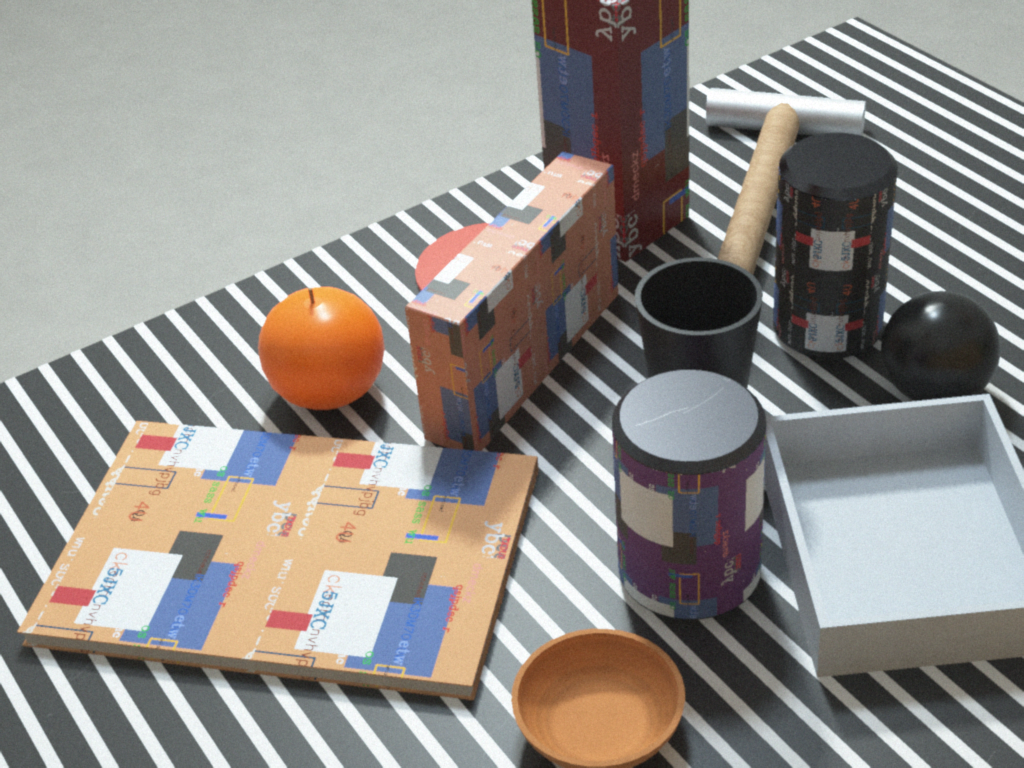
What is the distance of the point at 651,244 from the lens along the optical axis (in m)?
1.073

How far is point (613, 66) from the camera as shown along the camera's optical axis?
968 millimetres

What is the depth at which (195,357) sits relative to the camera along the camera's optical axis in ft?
3.337

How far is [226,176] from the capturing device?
106.27 inches

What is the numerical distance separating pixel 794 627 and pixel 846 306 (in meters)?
0.215

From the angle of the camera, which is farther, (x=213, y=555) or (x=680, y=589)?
(x=213, y=555)

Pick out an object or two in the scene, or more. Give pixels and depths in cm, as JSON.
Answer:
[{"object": "box", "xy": [514, 302], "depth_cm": 91.1}, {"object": "bowl", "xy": [598, 699], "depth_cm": 78.4}]

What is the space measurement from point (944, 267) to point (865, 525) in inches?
9.54

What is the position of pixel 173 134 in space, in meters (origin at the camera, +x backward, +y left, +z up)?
(-2.815, 0.587, 0.433)

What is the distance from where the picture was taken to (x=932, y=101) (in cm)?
118.2

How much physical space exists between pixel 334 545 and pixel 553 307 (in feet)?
0.653

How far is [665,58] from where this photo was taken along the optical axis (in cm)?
99.8

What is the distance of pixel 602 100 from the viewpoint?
991mm

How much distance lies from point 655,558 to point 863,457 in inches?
6.60

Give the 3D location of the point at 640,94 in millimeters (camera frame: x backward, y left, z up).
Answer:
(-993, -79, 177)

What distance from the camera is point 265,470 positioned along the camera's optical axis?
3.005 feet

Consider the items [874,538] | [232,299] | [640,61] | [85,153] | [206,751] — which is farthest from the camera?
[85,153]

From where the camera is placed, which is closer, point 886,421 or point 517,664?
point 517,664
